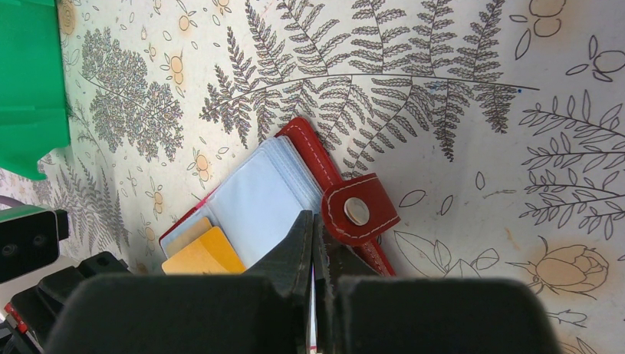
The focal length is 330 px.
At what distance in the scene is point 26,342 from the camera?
0.650 ft

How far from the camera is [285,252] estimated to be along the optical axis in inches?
3.72

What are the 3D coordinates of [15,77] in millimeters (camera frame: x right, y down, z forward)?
(-217, -73, 242)

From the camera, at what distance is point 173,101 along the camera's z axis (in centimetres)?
20.6

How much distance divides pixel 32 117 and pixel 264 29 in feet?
0.70

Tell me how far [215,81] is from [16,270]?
19.1cm

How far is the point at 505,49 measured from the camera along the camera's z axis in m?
0.10

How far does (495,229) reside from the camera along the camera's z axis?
0.12m

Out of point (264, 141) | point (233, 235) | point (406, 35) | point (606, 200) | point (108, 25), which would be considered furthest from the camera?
point (108, 25)

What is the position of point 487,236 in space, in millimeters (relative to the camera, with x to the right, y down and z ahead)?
(64, 22, 120)

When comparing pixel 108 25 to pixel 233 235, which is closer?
pixel 233 235

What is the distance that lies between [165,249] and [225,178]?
0.250 ft

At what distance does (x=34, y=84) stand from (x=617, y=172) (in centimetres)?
34.7

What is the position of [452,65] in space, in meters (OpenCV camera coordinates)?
(0.049, -0.039, 0.115)

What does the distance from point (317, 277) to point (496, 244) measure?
7.7cm

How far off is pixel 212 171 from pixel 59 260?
155 millimetres

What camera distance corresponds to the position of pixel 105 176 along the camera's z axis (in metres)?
0.28

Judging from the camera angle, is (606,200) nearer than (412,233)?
Yes

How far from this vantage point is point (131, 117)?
237 mm

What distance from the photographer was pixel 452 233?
0.415 ft

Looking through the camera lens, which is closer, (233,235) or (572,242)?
(572,242)

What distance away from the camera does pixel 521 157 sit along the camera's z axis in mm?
109

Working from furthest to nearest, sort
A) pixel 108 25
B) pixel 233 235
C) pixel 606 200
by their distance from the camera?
pixel 108 25
pixel 233 235
pixel 606 200
